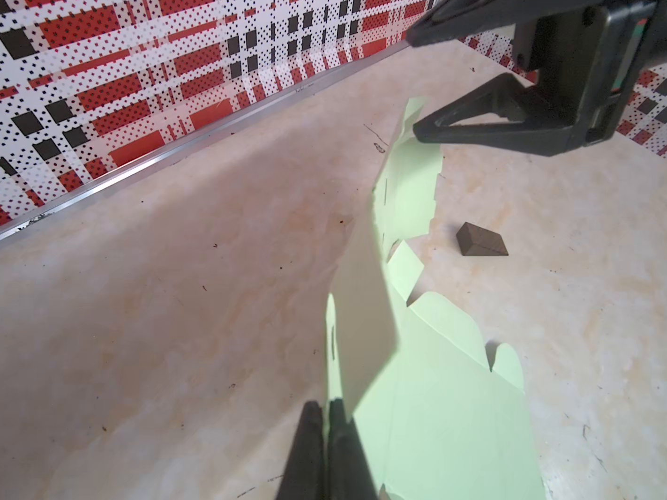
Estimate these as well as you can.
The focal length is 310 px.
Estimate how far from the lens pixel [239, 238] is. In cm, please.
The camera sees pixel [239, 238] at a depth of 35.6 centimetres.
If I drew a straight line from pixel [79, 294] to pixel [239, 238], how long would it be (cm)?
Measured point to point, pixel [79, 294] and pixel [239, 238] are 15.9 centimetres apart.
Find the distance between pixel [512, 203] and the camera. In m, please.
The range from the camera to pixel [512, 203] is 0.438 metres.
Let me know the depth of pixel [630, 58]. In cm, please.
The camera is separated from pixel [630, 58] by 14.5 centimetres.
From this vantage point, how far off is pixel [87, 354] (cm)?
The distance from the camera to pixel [87, 354] is 27.8 centimetres.
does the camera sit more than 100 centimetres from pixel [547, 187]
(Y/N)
N.
